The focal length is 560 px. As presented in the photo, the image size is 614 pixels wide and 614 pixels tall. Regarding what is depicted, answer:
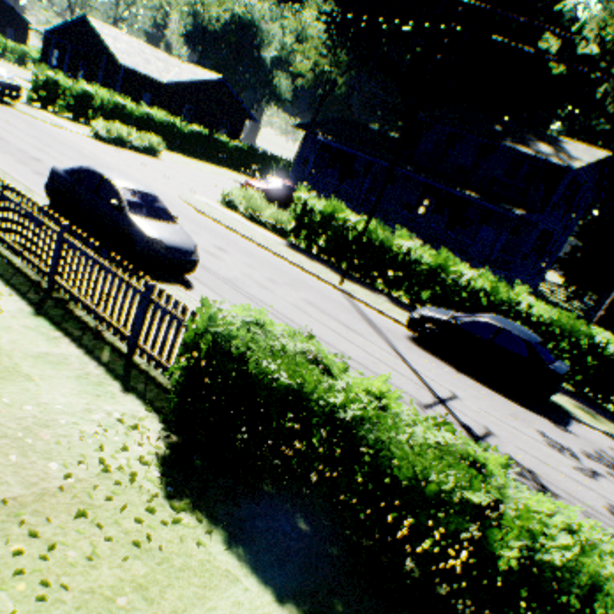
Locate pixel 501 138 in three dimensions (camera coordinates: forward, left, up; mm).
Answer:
(41263, -12606, 10671)

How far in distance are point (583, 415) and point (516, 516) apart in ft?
46.3

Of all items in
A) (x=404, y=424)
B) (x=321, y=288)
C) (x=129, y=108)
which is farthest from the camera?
(x=129, y=108)

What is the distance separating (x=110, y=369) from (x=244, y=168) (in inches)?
1957

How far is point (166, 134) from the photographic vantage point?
1859 inches

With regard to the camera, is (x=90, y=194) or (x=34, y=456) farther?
(x=90, y=194)

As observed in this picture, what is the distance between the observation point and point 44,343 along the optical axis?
8359 mm

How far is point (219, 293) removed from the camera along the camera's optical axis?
14733 mm

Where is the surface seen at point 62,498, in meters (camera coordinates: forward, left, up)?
(5.35, 2.52, -1.95)

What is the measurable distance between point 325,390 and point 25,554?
11.5ft

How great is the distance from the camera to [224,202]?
29.0 metres

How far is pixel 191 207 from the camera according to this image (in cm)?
2554

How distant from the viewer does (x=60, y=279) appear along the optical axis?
10.3 metres

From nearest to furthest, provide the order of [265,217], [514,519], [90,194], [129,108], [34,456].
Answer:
[514,519], [34,456], [90,194], [265,217], [129,108]

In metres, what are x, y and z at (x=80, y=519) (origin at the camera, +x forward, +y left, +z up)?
(5.17, 2.26, -2.10)

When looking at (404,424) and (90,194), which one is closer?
(404,424)

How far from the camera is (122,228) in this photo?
1367 cm

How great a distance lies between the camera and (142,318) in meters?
8.91

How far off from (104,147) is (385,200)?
2140 centimetres

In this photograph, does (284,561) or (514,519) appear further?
(284,561)

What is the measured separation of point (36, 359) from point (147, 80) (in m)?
49.7

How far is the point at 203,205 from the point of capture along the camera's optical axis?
88.0 feet

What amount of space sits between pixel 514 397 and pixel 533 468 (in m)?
5.17
